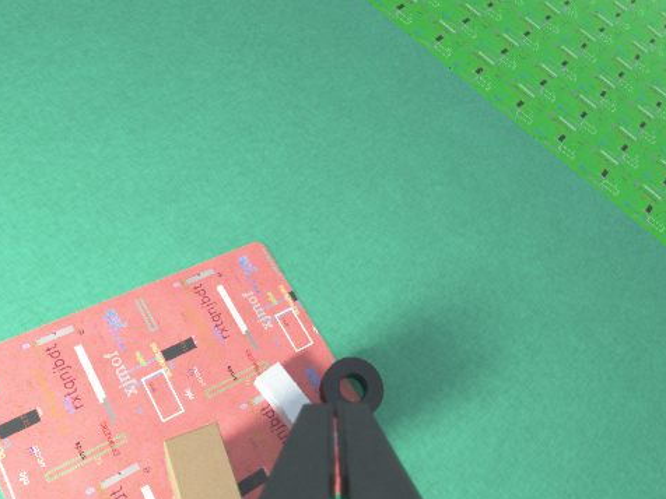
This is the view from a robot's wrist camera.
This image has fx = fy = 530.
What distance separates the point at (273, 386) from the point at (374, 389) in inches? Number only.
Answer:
4.4
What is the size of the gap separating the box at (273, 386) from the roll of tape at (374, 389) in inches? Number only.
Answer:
0.6
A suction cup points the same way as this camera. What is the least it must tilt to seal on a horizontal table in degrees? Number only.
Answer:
34
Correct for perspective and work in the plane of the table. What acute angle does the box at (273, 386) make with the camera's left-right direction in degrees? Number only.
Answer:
49
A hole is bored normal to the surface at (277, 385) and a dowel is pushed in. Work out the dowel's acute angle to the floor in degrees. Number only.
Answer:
90
